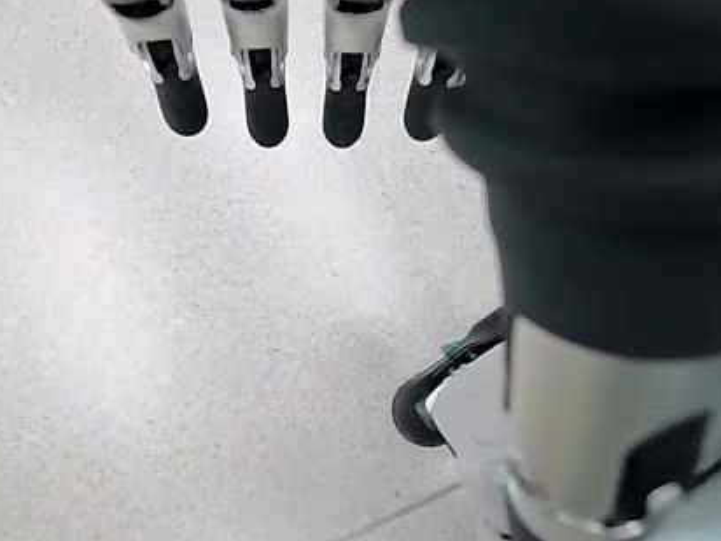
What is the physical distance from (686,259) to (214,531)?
46.0 centimetres

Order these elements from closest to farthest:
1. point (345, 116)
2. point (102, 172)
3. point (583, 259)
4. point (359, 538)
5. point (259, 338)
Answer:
point (583, 259)
point (345, 116)
point (359, 538)
point (259, 338)
point (102, 172)

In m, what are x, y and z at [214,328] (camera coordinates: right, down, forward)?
(-0.132, 0.052, 0.483)

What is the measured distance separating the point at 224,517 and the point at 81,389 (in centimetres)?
17.4

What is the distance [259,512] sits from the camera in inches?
17.18

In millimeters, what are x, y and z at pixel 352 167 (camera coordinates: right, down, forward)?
(-8, -96, 522)

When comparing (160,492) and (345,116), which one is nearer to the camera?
(345,116)

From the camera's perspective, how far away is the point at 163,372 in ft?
1.553

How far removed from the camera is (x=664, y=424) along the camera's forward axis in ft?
0.238

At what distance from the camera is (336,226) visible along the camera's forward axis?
506 mm

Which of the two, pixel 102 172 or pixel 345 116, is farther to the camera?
pixel 102 172

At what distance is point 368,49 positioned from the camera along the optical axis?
163 millimetres

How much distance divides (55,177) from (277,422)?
331mm

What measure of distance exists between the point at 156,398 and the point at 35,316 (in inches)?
5.72

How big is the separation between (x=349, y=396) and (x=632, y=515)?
0.388 metres

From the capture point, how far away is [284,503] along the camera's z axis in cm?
43.7

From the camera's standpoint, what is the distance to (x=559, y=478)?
8.2 cm

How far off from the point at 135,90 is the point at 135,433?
341mm

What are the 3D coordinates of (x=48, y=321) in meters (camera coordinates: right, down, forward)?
(-0.291, 0.047, 0.492)

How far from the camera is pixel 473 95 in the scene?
2.57 inches

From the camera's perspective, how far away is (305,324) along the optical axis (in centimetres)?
48.1

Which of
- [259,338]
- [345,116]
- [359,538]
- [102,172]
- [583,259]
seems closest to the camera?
[583,259]

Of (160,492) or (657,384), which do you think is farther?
(160,492)
